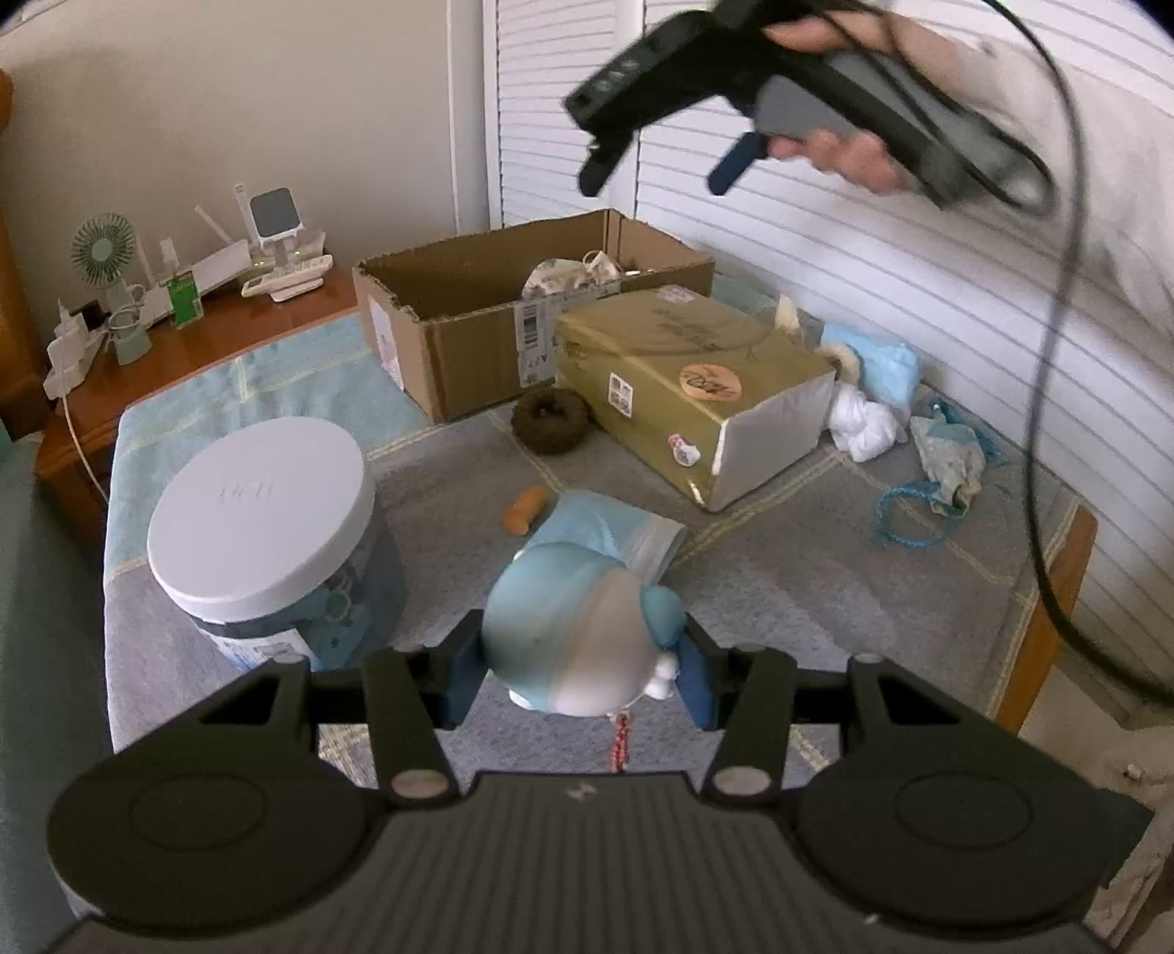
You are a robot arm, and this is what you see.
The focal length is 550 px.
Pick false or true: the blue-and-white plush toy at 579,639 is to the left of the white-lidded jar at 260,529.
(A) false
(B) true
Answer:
(A)
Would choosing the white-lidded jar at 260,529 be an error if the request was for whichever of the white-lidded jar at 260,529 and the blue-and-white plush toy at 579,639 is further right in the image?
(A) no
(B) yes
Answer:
(B)
